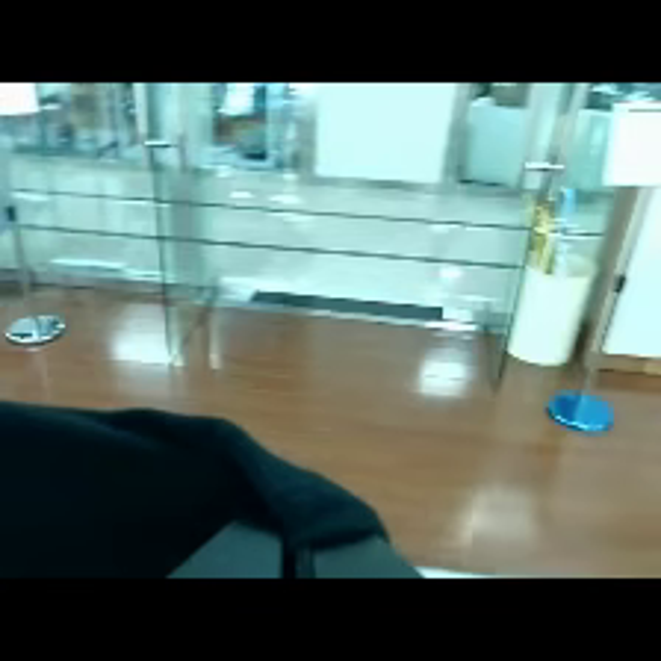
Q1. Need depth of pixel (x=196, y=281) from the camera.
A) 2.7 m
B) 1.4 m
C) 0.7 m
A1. B)

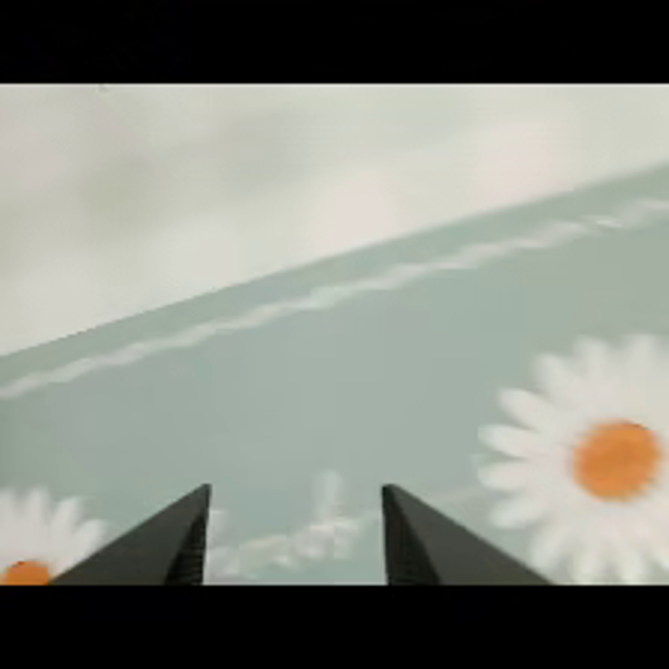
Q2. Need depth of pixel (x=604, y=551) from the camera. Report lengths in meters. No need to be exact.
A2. 0.3 m

